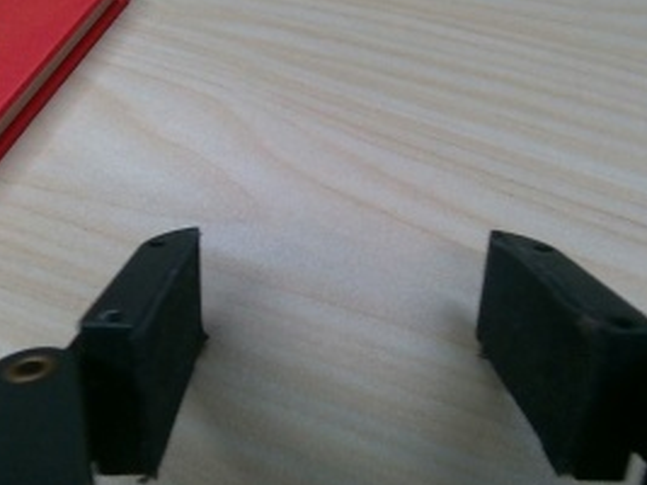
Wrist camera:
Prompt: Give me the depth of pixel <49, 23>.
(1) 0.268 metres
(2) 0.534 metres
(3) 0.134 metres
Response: 3

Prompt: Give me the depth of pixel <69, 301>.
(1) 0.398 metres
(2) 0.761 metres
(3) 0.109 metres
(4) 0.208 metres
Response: 3

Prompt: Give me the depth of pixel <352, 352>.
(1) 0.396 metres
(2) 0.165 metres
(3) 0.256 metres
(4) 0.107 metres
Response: 4

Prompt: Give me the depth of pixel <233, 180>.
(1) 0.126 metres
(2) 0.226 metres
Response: 1

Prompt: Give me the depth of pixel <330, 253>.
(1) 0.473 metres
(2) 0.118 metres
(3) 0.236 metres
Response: 2

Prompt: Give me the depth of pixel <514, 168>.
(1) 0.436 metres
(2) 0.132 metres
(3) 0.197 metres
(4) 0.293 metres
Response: 2

